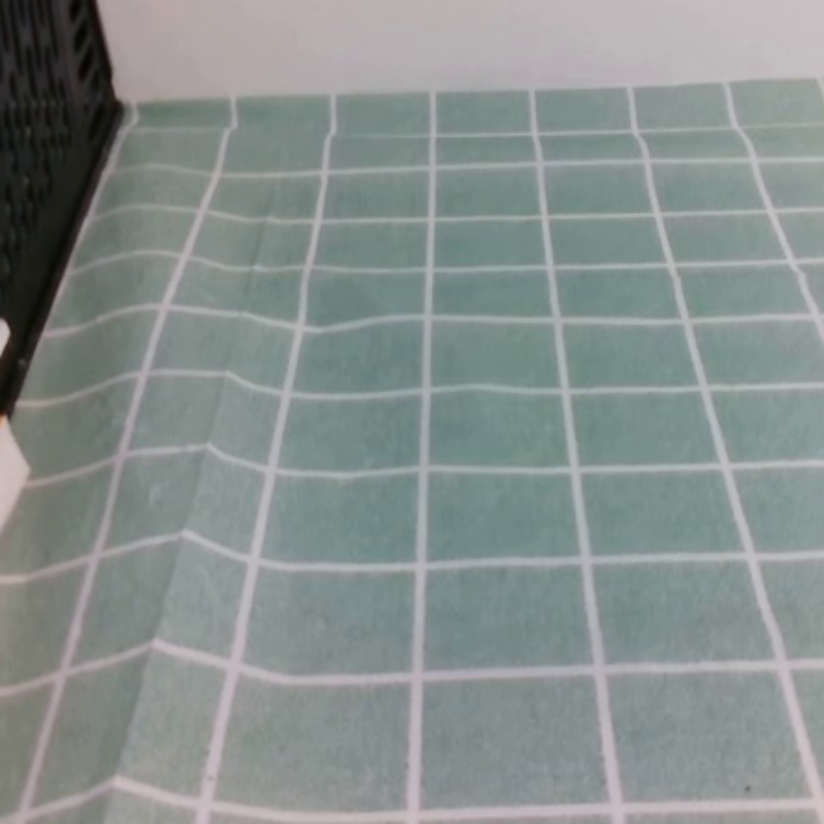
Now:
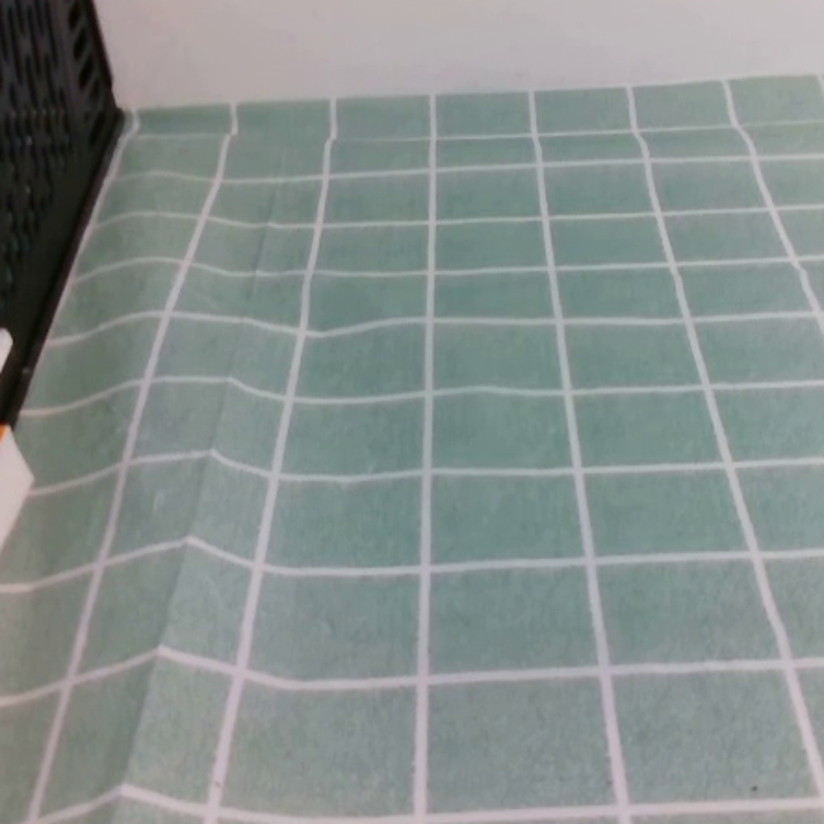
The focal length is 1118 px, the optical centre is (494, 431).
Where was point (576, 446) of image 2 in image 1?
[573, 445]
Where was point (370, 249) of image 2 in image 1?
[369, 245]
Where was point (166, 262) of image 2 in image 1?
[164, 255]
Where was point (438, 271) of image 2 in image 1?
[437, 269]
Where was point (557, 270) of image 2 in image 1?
[556, 269]
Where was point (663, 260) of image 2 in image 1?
[662, 261]
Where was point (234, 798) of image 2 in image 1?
[227, 792]
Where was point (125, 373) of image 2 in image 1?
[122, 366]
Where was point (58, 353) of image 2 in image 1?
[55, 345]
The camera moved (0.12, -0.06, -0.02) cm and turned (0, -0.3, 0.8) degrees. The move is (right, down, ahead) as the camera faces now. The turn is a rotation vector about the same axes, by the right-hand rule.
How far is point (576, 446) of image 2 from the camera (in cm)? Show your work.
Same point in image 1: (573, 445)
Lens distortion: small
With the camera's turn undone = (573, 445) rotated by (0, 0.3, -0.8) degrees = (579, 444)
Disparity in x = 579 − 576 = 3 px, too small to triangulate
Depth ≈ 36.3 cm
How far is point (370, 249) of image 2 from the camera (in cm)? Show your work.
Same point in image 1: (369, 245)
Lens distortion: small
With the camera's turn undone = (369, 245) rotated by (0, 0.3, -0.8) degrees = (372, 247)
Disparity in x = 372 − 370 = 2 px, too small to triangulate
Depth ≈ 45.4 cm
